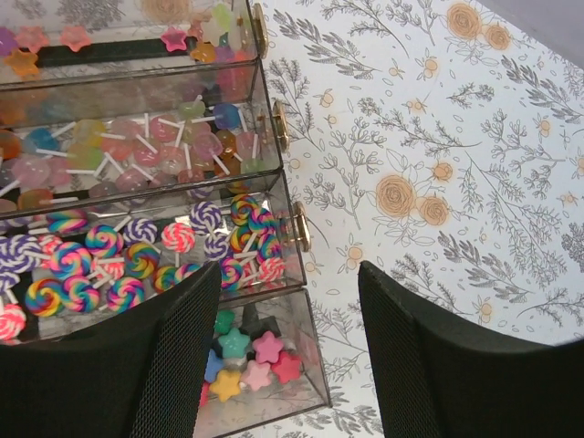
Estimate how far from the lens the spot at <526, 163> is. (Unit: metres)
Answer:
~0.359 metres
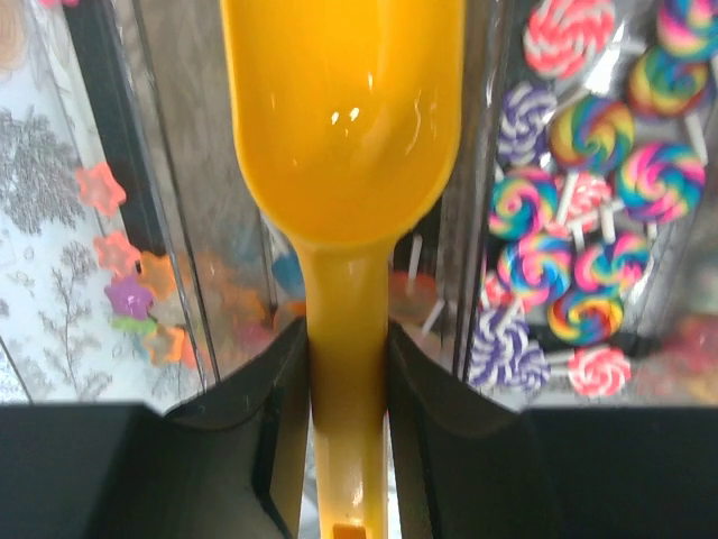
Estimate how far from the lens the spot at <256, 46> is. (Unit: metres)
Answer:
~0.117 metres
